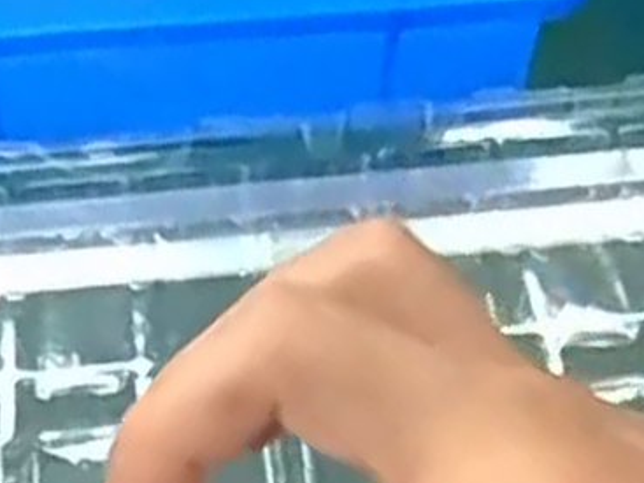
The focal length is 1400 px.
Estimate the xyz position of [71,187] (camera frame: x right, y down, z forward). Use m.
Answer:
(-0.090, -0.019, 0.500)

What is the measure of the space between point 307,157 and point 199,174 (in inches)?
1.62

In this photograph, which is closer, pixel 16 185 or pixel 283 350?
pixel 283 350

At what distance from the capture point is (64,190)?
50.0 cm

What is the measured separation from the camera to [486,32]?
49.6 cm

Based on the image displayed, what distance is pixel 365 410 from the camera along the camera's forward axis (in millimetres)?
223

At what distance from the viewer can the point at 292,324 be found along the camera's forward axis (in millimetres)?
223

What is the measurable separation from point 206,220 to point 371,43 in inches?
3.40

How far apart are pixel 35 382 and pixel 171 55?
0.418 feet

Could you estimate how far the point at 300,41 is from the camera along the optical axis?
49.9 cm

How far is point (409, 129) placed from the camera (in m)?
0.512

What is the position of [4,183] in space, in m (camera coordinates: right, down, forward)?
(-0.114, -0.021, 0.496)

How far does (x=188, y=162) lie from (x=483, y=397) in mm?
286

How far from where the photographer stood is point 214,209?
0.502 metres

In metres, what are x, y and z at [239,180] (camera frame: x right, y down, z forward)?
(-0.030, -0.022, 0.502)

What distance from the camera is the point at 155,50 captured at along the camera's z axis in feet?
1.623

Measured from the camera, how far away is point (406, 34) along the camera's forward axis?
1.631ft

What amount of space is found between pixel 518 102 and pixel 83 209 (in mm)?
161

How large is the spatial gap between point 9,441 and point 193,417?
9.23 inches
